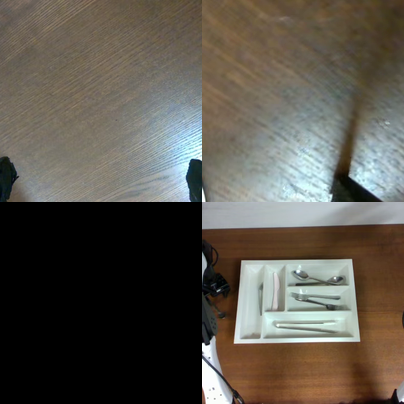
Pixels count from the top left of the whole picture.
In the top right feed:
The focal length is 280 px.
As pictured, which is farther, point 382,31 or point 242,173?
point 242,173

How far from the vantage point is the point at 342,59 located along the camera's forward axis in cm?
7.2

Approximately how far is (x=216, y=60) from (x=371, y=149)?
0.05 meters

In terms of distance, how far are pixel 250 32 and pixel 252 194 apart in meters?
0.06

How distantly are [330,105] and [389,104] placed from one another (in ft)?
0.05

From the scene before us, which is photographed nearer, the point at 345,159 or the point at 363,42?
the point at 363,42

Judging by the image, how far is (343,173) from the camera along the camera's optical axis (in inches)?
3.74

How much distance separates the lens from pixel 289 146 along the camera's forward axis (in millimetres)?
89

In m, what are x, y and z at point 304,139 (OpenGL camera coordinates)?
(0.000, -0.012, -0.087)

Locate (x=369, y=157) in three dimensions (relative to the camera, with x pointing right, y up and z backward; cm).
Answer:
(2.0, -1.7, -9.1)

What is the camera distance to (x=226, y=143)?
88 millimetres

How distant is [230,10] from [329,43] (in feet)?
0.08

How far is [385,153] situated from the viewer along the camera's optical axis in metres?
0.09

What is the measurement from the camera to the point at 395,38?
7.0 centimetres

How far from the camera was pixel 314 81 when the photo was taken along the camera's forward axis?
0.248 feet

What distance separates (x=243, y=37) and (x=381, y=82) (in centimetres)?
3.8

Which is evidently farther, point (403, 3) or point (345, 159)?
point (345, 159)

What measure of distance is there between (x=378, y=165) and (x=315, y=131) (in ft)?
0.08

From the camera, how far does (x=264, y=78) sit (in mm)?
75

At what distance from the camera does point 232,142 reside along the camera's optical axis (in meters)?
0.09

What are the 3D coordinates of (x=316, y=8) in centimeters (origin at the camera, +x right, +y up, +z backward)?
(0.3, 2.2, -6.5)
